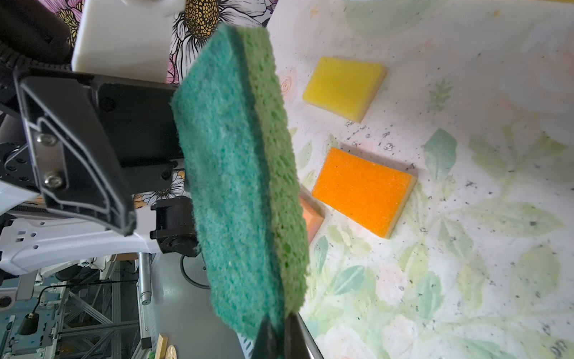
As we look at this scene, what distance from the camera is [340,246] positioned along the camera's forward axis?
0.314 m

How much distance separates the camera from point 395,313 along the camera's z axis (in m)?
0.253

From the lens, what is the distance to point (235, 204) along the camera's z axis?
0.322ft

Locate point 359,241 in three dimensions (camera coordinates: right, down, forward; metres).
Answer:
(0.089, 0.073, 0.299)

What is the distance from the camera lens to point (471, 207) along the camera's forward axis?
9.02 inches

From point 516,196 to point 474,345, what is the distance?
0.406ft

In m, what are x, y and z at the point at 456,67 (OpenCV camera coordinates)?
(0.179, -0.111, 0.266)

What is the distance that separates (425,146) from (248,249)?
24.9 centimetres

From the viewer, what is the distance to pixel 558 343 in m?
0.175

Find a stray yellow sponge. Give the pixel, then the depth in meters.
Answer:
(345, 87), 0.343 meters

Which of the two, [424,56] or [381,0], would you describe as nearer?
[424,56]

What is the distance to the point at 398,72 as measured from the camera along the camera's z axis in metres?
0.312

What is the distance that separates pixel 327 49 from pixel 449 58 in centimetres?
19.4

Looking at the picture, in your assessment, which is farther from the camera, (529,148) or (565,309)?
(529,148)

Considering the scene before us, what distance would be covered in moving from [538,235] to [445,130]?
0.115 metres

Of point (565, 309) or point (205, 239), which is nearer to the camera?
point (205, 239)

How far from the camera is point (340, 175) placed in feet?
1.031

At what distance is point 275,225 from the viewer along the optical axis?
0.082 meters
